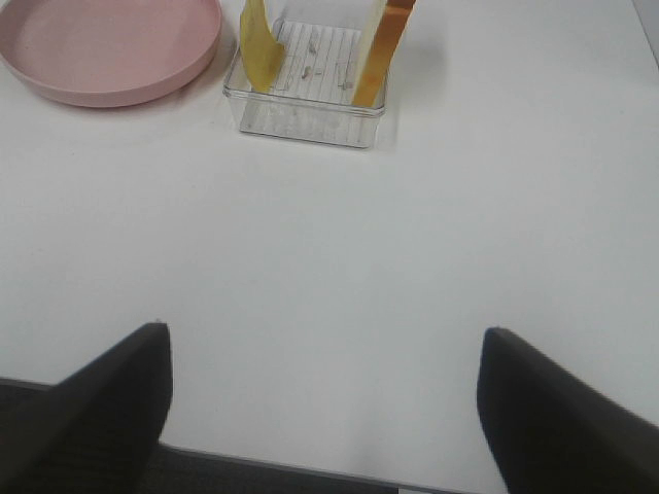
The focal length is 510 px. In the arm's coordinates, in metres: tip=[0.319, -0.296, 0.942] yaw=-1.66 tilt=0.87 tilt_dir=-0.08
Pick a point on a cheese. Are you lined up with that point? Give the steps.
Cheese: pixel (385, 26)
Where the gripper would land, going straight down: (321, 455)
Gap right in the picture ≈ 0.047 m
Gap up in the picture ≈ 0.298 m
Picture right, in the arm's axes = (cos(yaw), sin(yaw)) = (cos(-1.66), sin(-1.66)) = (-0.089, -0.996)
Picture up, in the arm's axes = (-sin(yaw), cos(yaw)) = (0.996, -0.089)
Move = gap right × picture right + gap up × picture up = 0.047 × (-0.089, -0.996) + 0.298 × (0.996, -0.089) = (0.293, -0.073) m
Goal = tip + move = (0.319, -0.296) + (0.293, -0.073) = (0.612, -0.369) m
Length of the move = √(0.293² + (-0.073)²) = 0.302 m
Lined up (within 0.02 m)? 0.302 ≥ 0.02, so no
